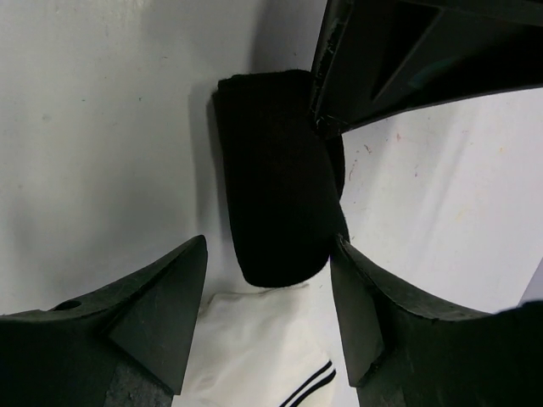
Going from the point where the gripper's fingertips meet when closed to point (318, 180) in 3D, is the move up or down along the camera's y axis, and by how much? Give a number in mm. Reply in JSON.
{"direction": "up", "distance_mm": 28}

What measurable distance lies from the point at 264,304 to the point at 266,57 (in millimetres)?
134

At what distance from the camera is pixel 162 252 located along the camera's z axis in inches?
6.07

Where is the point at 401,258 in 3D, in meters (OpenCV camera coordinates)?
(0.102, 0.046, 0.274)

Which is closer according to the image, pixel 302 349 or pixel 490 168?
pixel 302 349

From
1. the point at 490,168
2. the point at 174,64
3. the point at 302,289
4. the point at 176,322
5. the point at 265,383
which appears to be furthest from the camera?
the point at 490,168

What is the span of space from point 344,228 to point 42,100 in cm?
12.4

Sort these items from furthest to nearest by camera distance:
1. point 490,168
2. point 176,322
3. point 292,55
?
point 490,168 → point 292,55 → point 176,322

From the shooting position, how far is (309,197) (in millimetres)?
138

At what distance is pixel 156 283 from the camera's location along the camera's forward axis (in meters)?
0.09

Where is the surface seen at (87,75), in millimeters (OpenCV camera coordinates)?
(-65, -43, 113)

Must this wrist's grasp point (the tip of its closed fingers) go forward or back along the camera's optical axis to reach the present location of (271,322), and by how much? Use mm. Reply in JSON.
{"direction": "forward", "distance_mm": 54}

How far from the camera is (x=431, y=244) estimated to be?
0.963 ft

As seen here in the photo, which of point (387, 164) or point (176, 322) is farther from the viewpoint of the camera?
point (387, 164)

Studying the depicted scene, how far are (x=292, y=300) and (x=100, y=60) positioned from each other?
0.16 m

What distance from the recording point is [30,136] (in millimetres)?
111

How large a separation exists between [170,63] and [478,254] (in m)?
0.37

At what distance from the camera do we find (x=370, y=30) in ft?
0.31

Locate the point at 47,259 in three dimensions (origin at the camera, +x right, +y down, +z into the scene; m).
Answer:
(-0.090, 0.023, 0.128)

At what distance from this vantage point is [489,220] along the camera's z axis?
34.6cm

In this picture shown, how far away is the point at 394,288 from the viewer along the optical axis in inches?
3.45

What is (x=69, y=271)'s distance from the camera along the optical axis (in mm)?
135

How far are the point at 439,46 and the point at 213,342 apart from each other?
6.69 inches

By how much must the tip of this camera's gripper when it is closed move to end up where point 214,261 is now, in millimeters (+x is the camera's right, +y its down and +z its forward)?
(-28, 12, 23)

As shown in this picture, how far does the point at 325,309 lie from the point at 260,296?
0.07m

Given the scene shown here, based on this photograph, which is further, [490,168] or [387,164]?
[490,168]

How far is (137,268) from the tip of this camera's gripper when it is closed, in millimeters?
60
